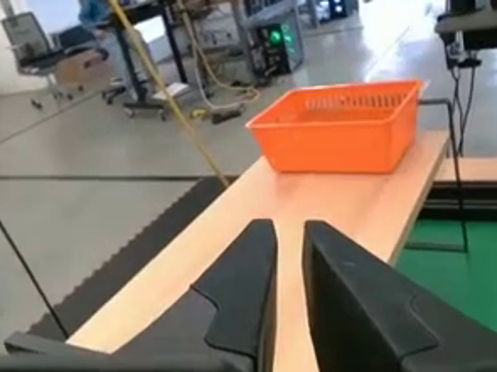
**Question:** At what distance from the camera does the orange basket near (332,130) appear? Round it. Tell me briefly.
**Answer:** The distance between the lens and the orange basket near (332,130) is 51 cm.

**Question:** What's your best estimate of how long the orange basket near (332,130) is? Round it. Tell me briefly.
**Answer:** Along its longest axis, the orange basket near (332,130) measures 16 cm.

